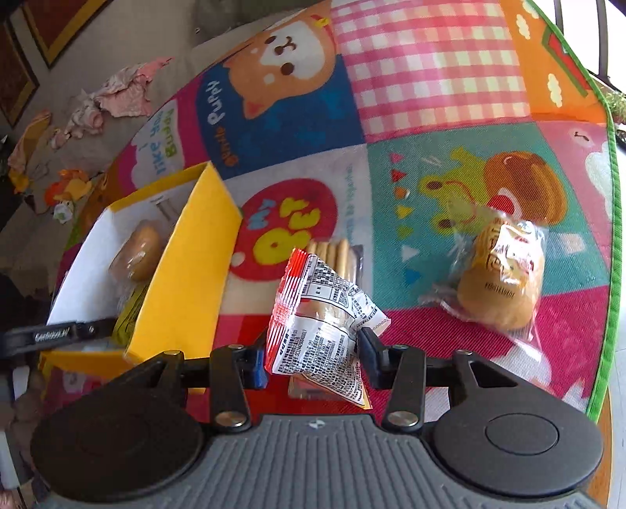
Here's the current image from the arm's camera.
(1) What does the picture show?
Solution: A black gripper reaches toward a red and white snack packet on a colourful patchwork mat, with a yellow box and a wrapped bun nearby.
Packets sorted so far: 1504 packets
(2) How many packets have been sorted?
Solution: So far, 1504 packets have been sorted.
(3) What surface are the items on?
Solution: A colourful patchwork mat with cartoon prints
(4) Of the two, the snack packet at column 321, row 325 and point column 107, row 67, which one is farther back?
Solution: point column 107, row 67
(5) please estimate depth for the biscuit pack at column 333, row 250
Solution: 20.4 centimetres
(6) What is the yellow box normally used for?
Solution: It is used for holding or storing items.
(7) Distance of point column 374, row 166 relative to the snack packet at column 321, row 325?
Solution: 20.6 centimetres
